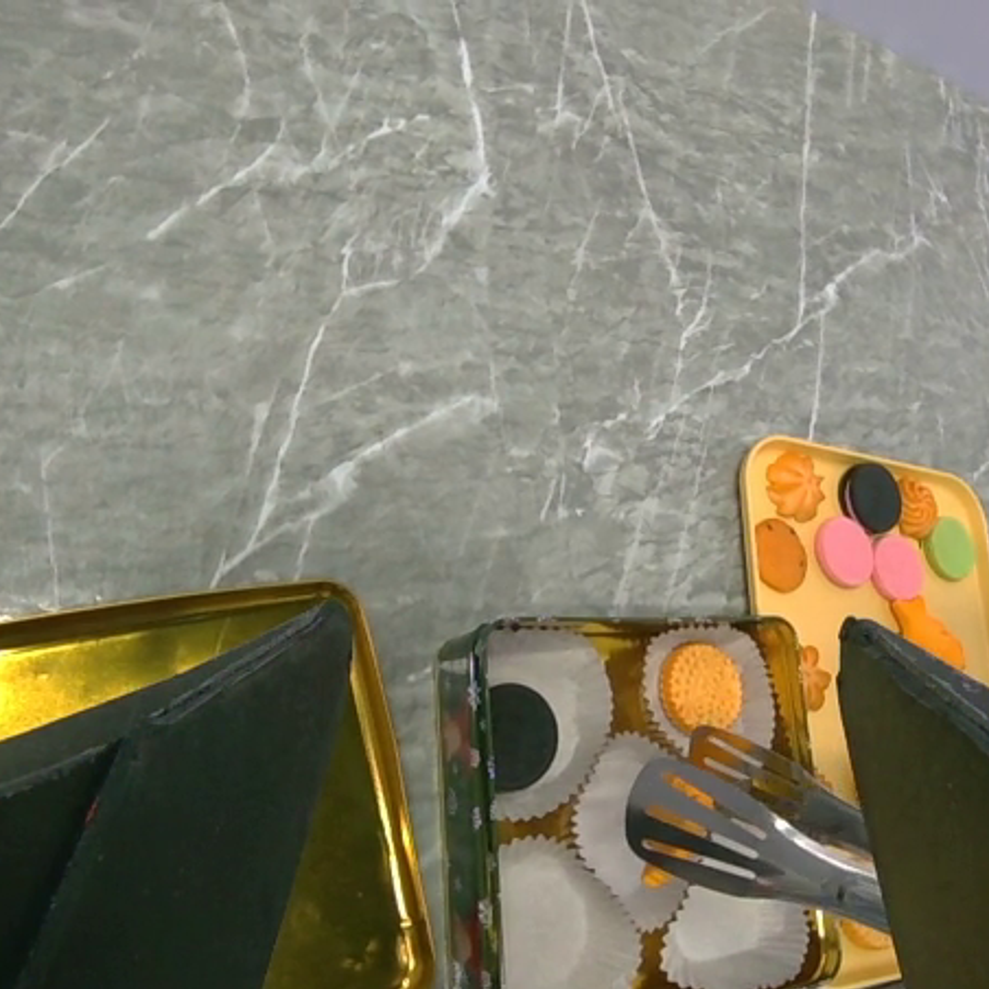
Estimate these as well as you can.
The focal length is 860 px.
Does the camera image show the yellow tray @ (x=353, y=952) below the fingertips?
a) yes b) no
a) yes

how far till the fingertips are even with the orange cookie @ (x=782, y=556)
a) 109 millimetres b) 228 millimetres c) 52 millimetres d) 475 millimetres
b) 228 millimetres

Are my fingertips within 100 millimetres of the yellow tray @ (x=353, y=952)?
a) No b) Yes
a) No

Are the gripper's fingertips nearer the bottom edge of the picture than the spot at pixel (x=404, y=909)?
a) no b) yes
a) no

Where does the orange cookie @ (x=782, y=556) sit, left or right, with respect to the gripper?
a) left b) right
b) right

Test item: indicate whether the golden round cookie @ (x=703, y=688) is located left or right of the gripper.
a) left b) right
b) right

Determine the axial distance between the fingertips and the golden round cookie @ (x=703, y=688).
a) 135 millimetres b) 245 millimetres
a) 135 millimetres

